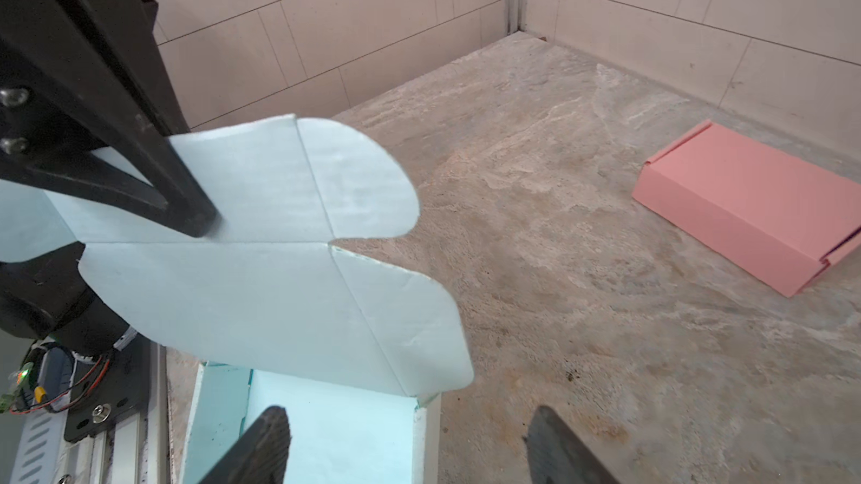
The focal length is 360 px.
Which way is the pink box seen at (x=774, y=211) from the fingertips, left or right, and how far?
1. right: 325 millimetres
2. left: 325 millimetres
1
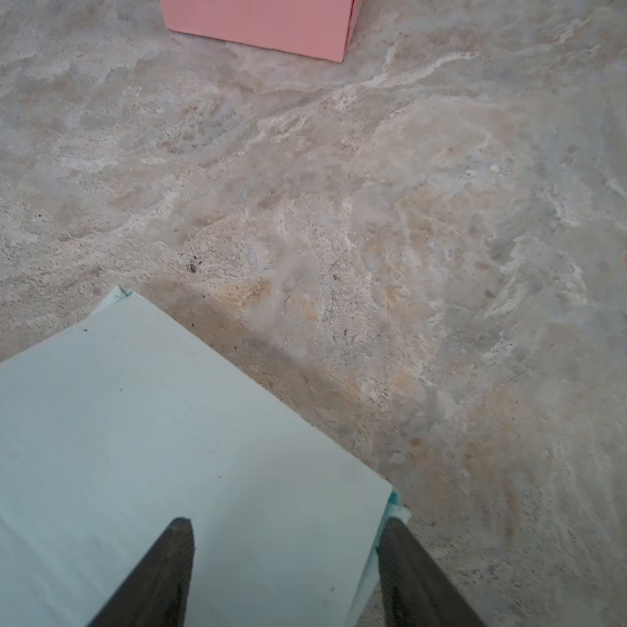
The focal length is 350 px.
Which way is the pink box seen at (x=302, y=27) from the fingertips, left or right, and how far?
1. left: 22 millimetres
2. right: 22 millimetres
2
